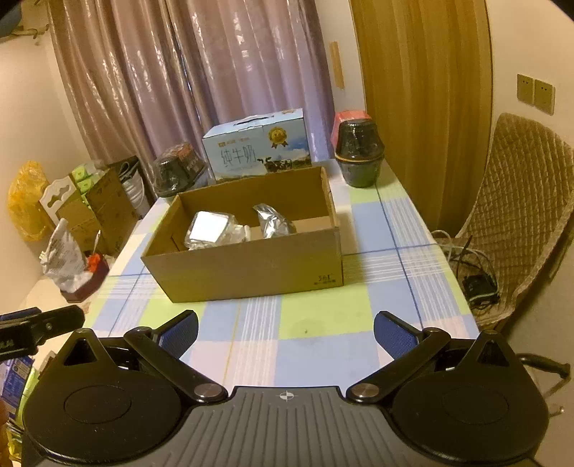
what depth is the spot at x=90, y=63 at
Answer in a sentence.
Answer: From where the picture was taken, the spot at x=90, y=63 is about 1154 mm away.
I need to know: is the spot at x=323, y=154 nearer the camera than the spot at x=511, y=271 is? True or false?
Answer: False.
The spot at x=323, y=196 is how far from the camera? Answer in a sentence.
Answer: The distance between the camera and the spot at x=323, y=196 comes out to 571 mm.
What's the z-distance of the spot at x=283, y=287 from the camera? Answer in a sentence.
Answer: The spot at x=283, y=287 has a depth from the camera of 455 mm.
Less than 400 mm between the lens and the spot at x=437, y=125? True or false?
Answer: False.
